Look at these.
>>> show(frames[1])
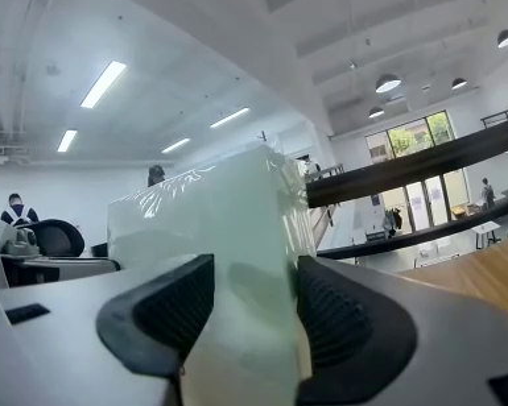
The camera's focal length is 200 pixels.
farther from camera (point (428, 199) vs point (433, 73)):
point (428, 199)
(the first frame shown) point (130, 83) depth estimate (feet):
10.9
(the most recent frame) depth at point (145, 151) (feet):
21.0
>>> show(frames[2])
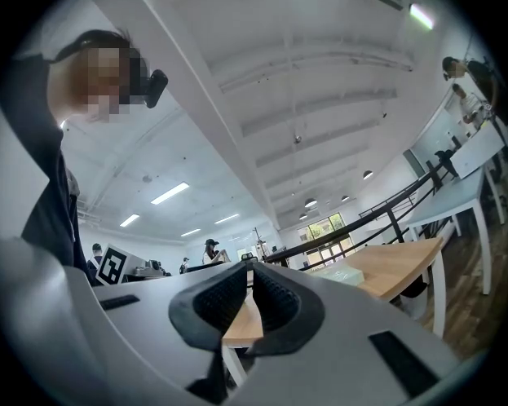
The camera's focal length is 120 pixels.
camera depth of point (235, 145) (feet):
4.3
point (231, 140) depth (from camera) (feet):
4.0
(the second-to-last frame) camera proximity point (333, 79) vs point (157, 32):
point (157, 32)
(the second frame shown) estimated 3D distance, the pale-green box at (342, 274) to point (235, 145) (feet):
4.8
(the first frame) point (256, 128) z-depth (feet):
19.4
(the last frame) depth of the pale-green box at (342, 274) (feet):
1.8
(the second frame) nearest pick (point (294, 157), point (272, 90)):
point (272, 90)
